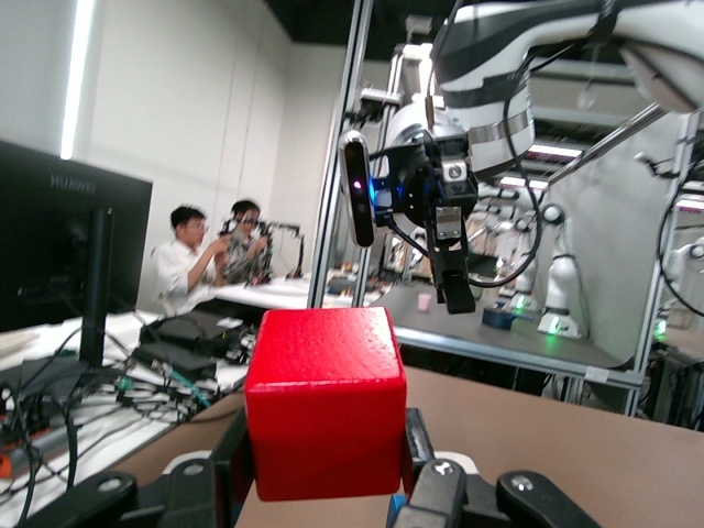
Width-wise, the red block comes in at 5.0 cm.
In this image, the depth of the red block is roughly 13.3 cm.
